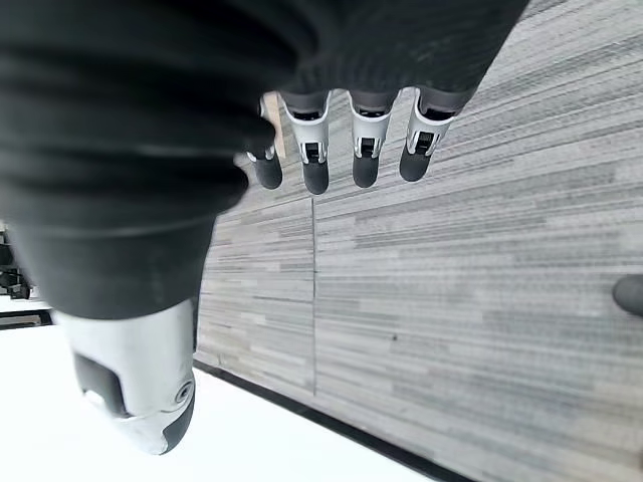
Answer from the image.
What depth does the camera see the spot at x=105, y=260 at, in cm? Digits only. 4.7
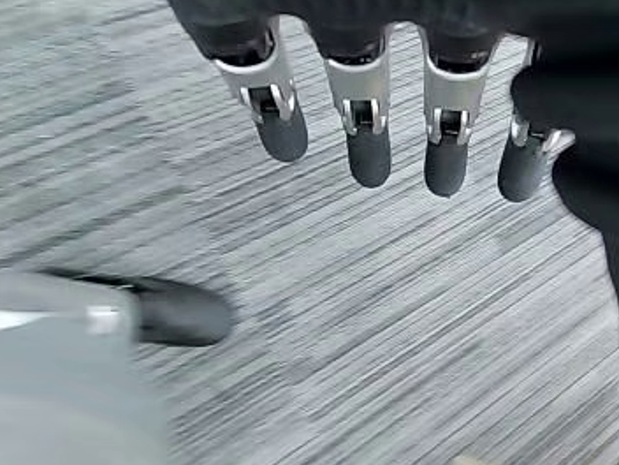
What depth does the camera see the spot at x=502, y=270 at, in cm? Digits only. 72.5
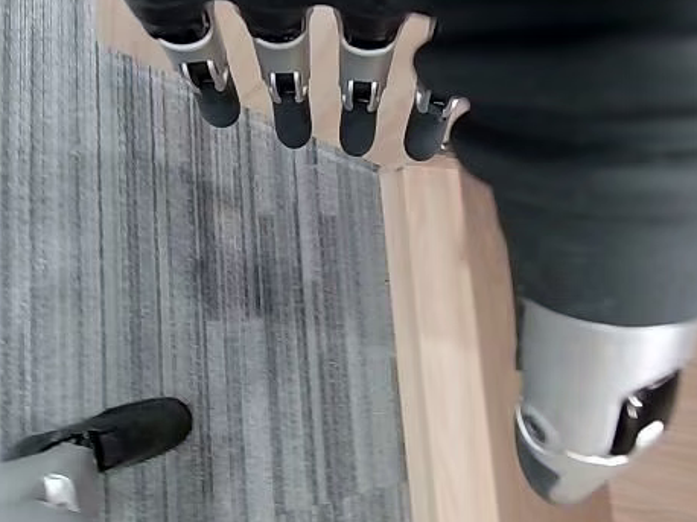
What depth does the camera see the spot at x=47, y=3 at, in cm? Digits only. 53.8
